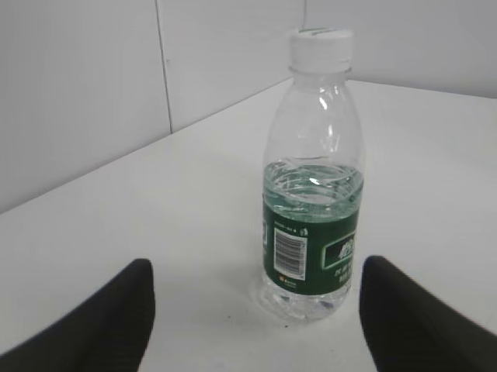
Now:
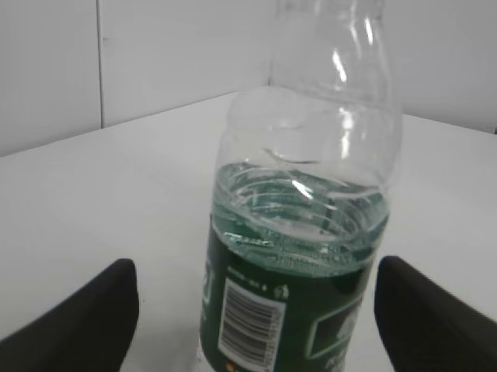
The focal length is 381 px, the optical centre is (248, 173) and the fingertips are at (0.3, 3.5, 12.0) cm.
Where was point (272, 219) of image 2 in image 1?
[297, 195]
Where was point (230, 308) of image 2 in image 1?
[278, 244]
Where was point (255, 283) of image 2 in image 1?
[290, 228]
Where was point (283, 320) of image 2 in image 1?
[306, 247]
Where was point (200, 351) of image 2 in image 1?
[265, 275]
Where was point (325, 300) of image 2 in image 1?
[329, 235]
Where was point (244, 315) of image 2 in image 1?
[286, 246]
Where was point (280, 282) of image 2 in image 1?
[302, 227]
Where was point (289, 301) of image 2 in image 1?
[308, 236]
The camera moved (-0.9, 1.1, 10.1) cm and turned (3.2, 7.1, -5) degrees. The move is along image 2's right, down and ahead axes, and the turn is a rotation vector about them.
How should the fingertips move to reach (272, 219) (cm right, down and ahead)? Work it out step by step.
Same point in image 1: (297, 195)
Lens distortion: small
Without the rotation = (297, 195) rotated by (-3.2, -7.1, 5) degrees = (247, 218)
Disparity in x = 247 - 272 = -25 px
Pixels from centre = 247 - 248 = -1 px
Depth = (focal length × move right - pixels from centre × move ahead) / disparity = (381 × (-0.9) - (-1) × 10.1) / (-25) = (-342.9 - (-10.1)) / (-25) = -332.8 / (-25) = 13.3 cm
Right of the camera = (x - centre x) × depth / focal length = (272 - 248) × 13.3 / 381 = 0.8 cm
Down from the camera = (y - centre y) × depth / focal length = (219 - 173) × 13.3 / 381 = 1.6 cm
From the fingertips = (right, down, depth) - fingertips = (0.8, 1.6, 13.3) - (0.3, 3.5, 12.0) = (0.5, -1.9, 1.3) cm
Would closing now pinch that exact spot? no
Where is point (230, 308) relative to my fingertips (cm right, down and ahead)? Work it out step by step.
Same point in image 1: (278, 244)
Lens distortion: small
Without the rotation = (278, 244) rotated by (-3.2, -7.1, 5) degrees = (224, 266)
Disparity in y = 266 - 308 = -42 px
Pixels from centre = 266 - 173 = 93 px
Depth = (focal length × move down - pixels from centre × move ahead) / disparity = (381 × 1.1 - 93 × 10.1) / (-42) = (419.1 - 939.3) / (-42) = -520.2 / (-42) = 12.4 cm
Right of the camera = (x - centre x) × depth / focal length = (230 - 248) × 12.4 / 381 = -0.6 cm
Down from the camera = (y - centre y) × depth / focal length = (308 - 173) × 12.4 / 381 = 4.4 cm
From the fingertips = (right, down, depth) - fingertips = (-0.6, 4.4, 12.4) - (0.3, 3.5, 12.0) = (-0.9, 0.9, 0.4) cm
Would closing now pinch that exact spot? yes
